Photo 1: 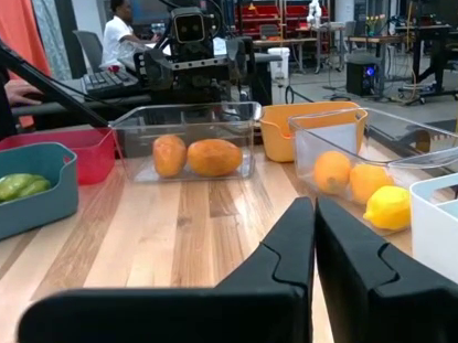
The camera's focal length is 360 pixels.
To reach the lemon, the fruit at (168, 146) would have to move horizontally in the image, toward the right.
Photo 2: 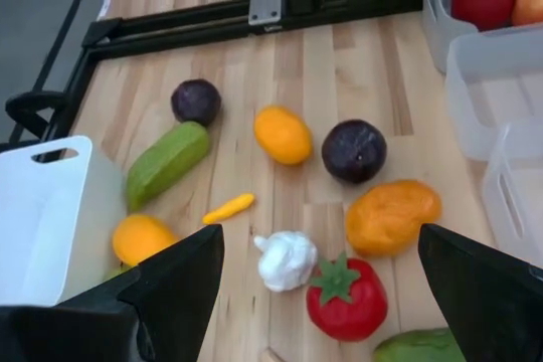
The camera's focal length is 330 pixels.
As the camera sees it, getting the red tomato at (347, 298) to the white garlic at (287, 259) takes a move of 0.047 metres left, 0.021 metres up and 0.041 metres forward.
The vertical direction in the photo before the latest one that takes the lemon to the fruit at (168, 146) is up.
